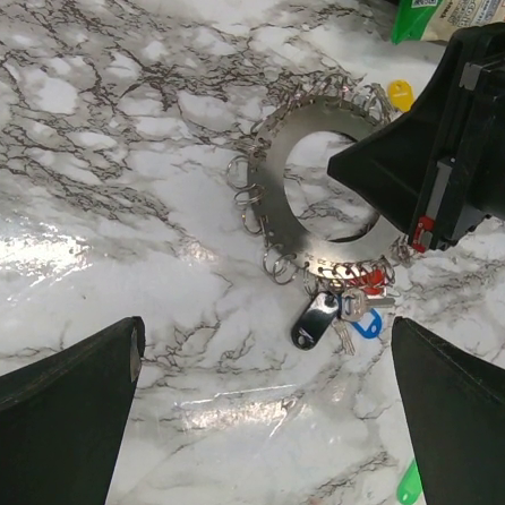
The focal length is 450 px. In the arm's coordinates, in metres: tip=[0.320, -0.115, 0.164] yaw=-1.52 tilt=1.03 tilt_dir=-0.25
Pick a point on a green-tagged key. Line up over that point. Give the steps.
Green-tagged key: at (411, 487)
Where the gripper would land: (171, 319)
Offset right in the image ≈ 0.198 m
Offset up in the image ≈ -0.139 m
Image right, in the arm's axes = (cos(yaw), sin(yaw)) = (cos(-1.52), sin(-1.52)) = (0.051, -0.999)
Image up, in the arm's axes = (-sin(yaw), cos(yaw)) = (0.999, 0.051)
Move = offset right · image right + offset up · image up = 0.198 · (0.051, -0.999) + (-0.139) · (0.999, 0.051) = (-0.129, -0.205) m
Target = tip + move = (0.320, -0.115) + (-0.129, -0.205) = (0.191, -0.320) m
Length of the move = √((-0.129)² + (-0.205)²) = 0.242 m
Lined up already (within 0.02 m)? 0.242 ≥ 0.02, so no
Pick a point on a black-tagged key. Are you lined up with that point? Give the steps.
Black-tagged key: at (310, 326)
Where the gripper would land: (171, 319)
Offset right in the image ≈ 0.099 m
Offset up in the image ≈ -0.006 m
Image right, in the arm's axes = (cos(yaw), sin(yaw)) = (cos(-1.52), sin(-1.52)) = (0.051, -0.999)
Image up, in the arm's axes = (-sin(yaw), cos(yaw)) = (0.999, 0.051)
Move = offset right · image right + offset up · image up = 0.099 · (0.051, -0.999) + (-0.006) · (0.999, 0.051) = (-0.001, -0.099) m
Target = tip + move = (0.320, -0.115) + (-0.001, -0.099) = (0.319, -0.214) m
Length of the move = √((-0.001)² + (-0.099)²) = 0.099 m
Lined up (within 0.02 m)? 0.099 ≥ 0.02, so no
